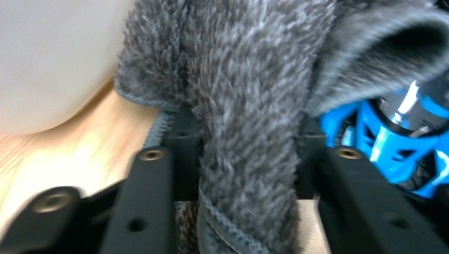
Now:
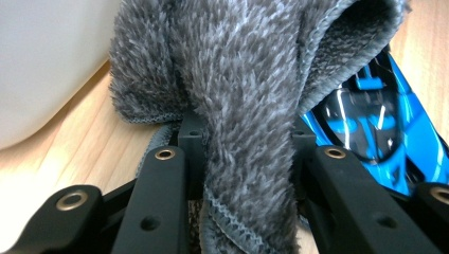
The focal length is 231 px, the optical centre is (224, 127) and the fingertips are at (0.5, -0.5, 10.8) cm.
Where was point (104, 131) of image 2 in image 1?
[132, 120]
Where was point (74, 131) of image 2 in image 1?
[106, 118]
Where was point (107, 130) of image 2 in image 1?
[135, 119]
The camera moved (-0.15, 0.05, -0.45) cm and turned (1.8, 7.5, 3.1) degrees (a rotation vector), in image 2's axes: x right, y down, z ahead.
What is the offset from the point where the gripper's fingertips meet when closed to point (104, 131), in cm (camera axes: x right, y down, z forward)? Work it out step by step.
Same point in image 1: (132, 120)
Lens distortion: small
Corrected for the turn = (132, 120) rotated by (-1.8, -7.5, -3.1) degrees = (95, 133)
Disparity in x = 95 - 104 = -9 px, too small to triangulate
Depth: about 11.5 cm
Right of the camera = (x - centre x) * depth / focal length = (104 - 224) * 11.5 / 231 = -6.0 cm
Down from the camera = (y - centre y) * depth / focal length = (131 - 127) * 11.5 / 231 = 0.2 cm
From the fingertips = (right, down, depth) - fingertips = (-6.0, 0.2, 11.5) - (0.5, -0.5, 10.8) = (-6.5, 0.7, 0.7) cm
Between the fingers? no
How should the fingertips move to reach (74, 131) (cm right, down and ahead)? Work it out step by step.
Same point in image 1: (106, 118)
Lens distortion: small
Corrected for the turn = (106, 118) rotated by (-1.8, -7.5, -3.1) degrees = (65, 133)
Disparity in x = 65 - 74 = -9 px, too small to triangulate
Depth: about 11.4 cm
Right of the camera = (x - centre x) * depth / focal length = (74 - 224) * 11.4 / 231 = -7.4 cm
Down from the camera = (y - centre y) * depth / focal length = (131 - 127) * 11.4 / 231 = 0.2 cm
From the fingertips = (right, down, depth) - fingertips = (-7.4, 0.2, 11.4) - (0.5, -0.5, 10.8) = (-7.9, 0.7, 0.6) cm
Between the fingers? no
